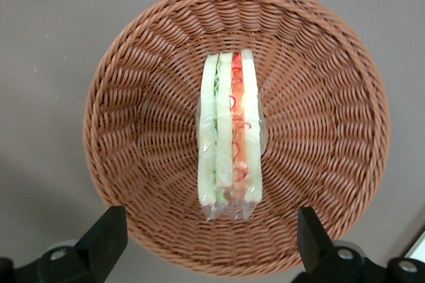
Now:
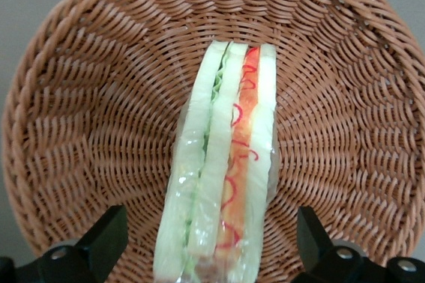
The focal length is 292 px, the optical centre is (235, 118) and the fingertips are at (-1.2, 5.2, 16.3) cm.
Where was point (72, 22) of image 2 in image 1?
[114, 66]
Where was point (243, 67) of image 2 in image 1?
[232, 69]
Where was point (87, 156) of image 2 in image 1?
[139, 156]
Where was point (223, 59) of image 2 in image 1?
[217, 67]
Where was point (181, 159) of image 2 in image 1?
[202, 136]
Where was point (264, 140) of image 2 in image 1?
[254, 114]
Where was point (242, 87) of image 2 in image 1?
[233, 83]
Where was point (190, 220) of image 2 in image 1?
[215, 169]
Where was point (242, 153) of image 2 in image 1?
[240, 125]
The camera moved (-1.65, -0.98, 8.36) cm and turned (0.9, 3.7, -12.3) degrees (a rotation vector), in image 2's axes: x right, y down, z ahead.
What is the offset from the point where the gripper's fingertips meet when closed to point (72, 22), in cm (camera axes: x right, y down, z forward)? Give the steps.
Same point in image 1: (114, 66)
Lens distortion: small
Without the rotation = (114, 66) rotated by (-0.9, -3.7, 12.3) degrees = (106, 42)
Disparity in x = 106 - 72 = 34 px
Pixels from centre = 106 - 235 = -129 px
Depth = (focal length * move right - pixels from centre * move ahead) / disparity = (292 * (-1.65) - (-129) * 8.36) / 34 = (-481.8 - (-1078.44)) / 34 = 596.64 / 34 = 17.5 cm
Right of the camera: about -9.9 cm
Down from the camera: about -5.8 cm
From the fingertips = (right, down, depth) - fingertips = (-9.9, -5.8, 17.5) - (-1.2, 5.2, 16.3) = (-8.7, -11.0, 1.2) cm
Between the fingers? no
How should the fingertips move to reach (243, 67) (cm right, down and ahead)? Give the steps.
Same point in image 1: (232, 69)
Lens distortion: small
Without the rotation = (232, 69) rotated by (-0.9, -3.7, 12.3) degrees = (223, 72)
Disparity in x = 223 - 243 = -20 px
Pixels from centre = 223 - 235 = -12 px
Depth = (focal length * move right - pixels from centre * move ahead) / disparity = (292 * (-1.65) - (-12) * 8.36) / (-20) = (-481.8 - (-100.32)) / (-20) = -381.48 / (-20) = 19.1 cm
Right of the camera = (x - centre x) * depth / focal length = (243 - 235) * 19.1 / 292 = 0.5 cm
Down from the camera = (y - centre y) * depth / focal length = (67 - 118) * 19.1 / 292 = -3.3 cm
From the fingertips = (right, down, depth) - fingertips = (0.5, -3.3, 19.1) - (-1.2, 5.2, 16.3) = (1.7, -8.5, 2.8) cm
Between the fingers? no
